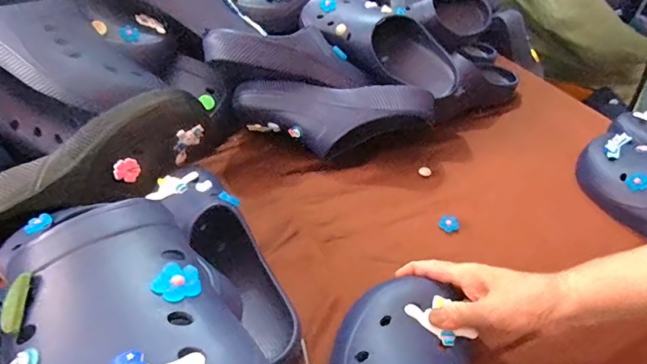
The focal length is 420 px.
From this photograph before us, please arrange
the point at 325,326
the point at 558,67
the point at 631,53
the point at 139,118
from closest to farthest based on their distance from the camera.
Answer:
1. the point at 325,326
2. the point at 139,118
3. the point at 631,53
4. the point at 558,67

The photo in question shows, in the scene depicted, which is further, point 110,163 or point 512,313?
point 110,163

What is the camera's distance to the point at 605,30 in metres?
1.019

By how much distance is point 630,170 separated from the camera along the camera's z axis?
21.75 inches

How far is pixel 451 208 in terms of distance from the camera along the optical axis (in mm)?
550

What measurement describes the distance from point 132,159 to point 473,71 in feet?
1.790

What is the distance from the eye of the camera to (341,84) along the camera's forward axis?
60.6 centimetres

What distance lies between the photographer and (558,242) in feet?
2.057

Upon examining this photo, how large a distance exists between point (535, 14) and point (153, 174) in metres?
1.075

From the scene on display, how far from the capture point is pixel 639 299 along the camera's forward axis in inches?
11.86

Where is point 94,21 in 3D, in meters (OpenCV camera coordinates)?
(-0.312, -0.220, 0.584)

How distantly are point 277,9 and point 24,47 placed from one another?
375 mm

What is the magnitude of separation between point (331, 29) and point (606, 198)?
1.533 ft

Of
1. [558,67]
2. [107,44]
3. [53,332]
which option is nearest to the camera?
[53,332]

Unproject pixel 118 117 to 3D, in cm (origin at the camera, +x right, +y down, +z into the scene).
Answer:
(-23.2, -7.4, 48.5)

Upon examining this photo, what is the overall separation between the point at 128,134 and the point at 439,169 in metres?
0.421

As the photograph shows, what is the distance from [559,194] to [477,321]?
1.362ft

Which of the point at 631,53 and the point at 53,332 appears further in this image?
the point at 631,53

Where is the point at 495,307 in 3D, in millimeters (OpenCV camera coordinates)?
(143, 104, 342)

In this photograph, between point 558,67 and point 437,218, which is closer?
point 437,218

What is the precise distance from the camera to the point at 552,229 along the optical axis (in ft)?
2.091

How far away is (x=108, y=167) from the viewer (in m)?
0.489

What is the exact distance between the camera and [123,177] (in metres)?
0.497
